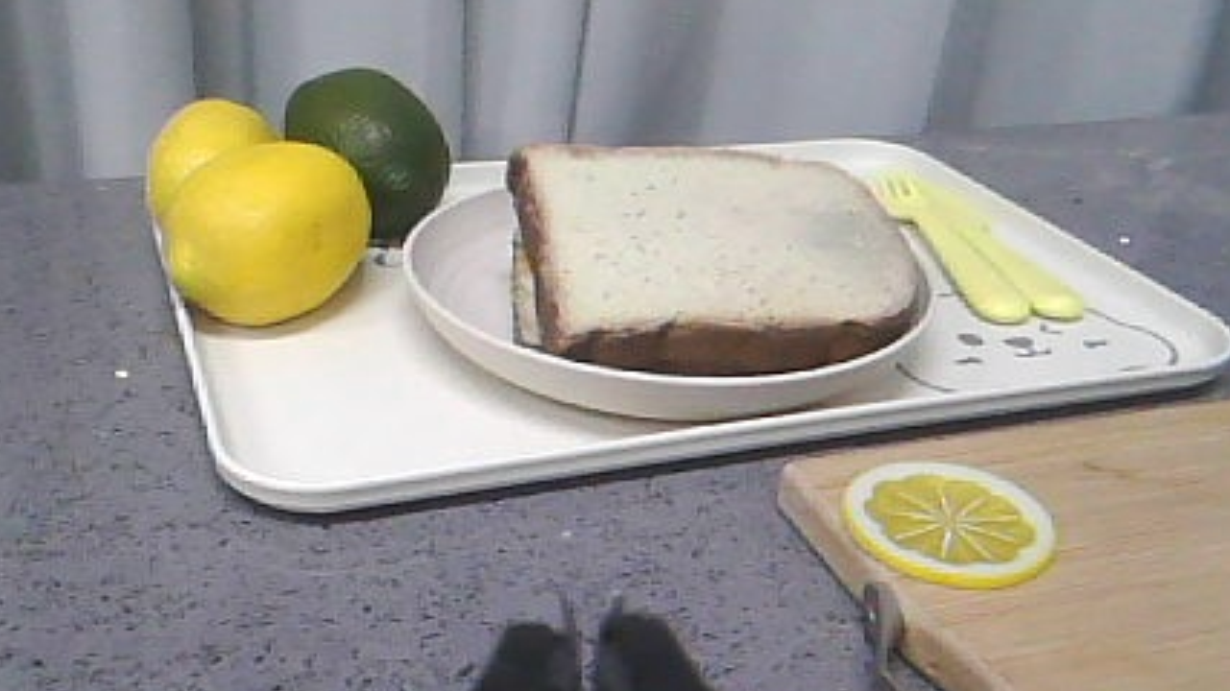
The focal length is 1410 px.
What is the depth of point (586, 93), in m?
0.73
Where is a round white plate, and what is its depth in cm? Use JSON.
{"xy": [456, 257], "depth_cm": 57.3}
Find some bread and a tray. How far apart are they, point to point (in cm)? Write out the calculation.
Bread: pixel (669, 260), depth: about 48.6 cm
Tray: pixel (335, 410), depth: about 47.5 cm
Offset across the image: about 12.4 cm
Depth offset = 48.6 - 47.5 = 1.1 cm
Total distance = sqrt(offset across the image^2 + depth offset^2) = sqrt(12.4^2 + 1.1^2) = 12.4 cm
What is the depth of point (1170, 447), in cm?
45.2
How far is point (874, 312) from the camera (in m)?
0.48
